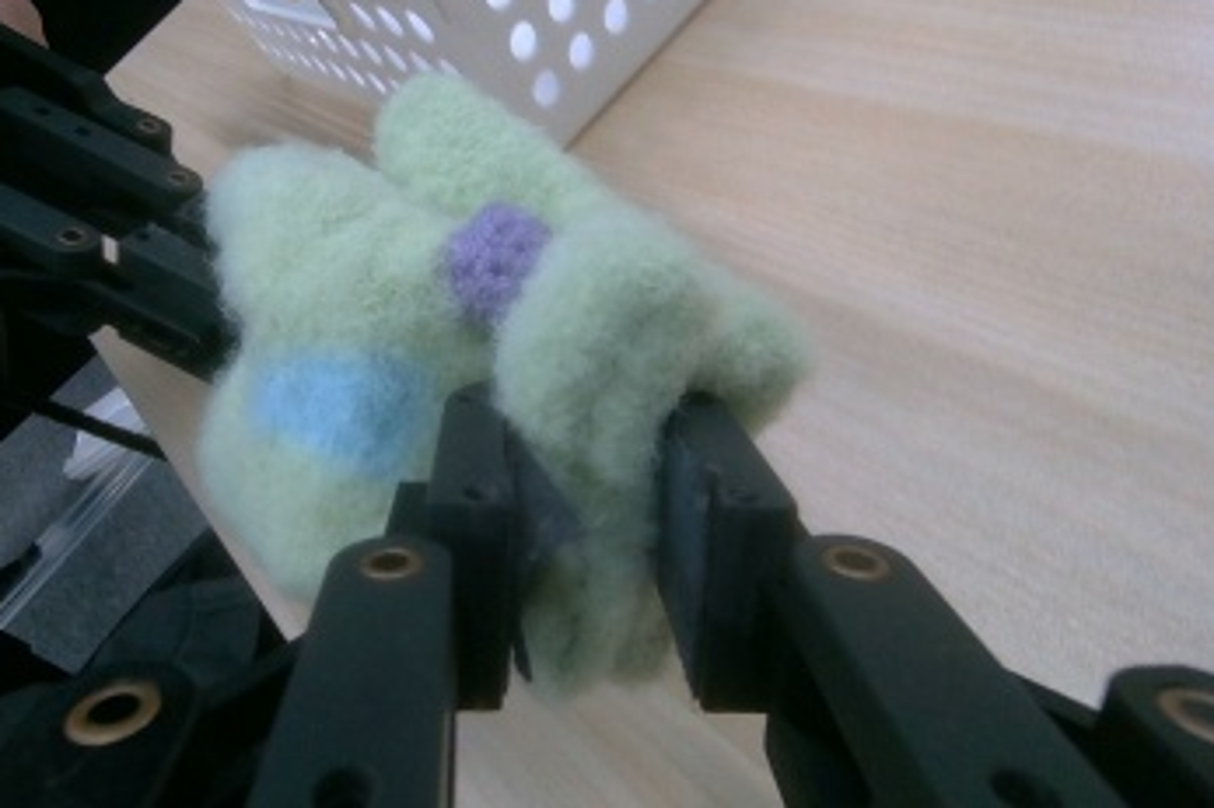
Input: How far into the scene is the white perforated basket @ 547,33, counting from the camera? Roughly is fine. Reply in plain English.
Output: 0.20 metres or so.
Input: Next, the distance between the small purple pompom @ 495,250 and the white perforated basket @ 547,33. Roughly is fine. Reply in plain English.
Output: Approximately 0.13 metres.
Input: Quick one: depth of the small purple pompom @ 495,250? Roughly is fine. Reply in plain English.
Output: 0.09 metres or so.
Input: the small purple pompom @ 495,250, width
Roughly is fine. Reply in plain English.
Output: About 0.01 metres.
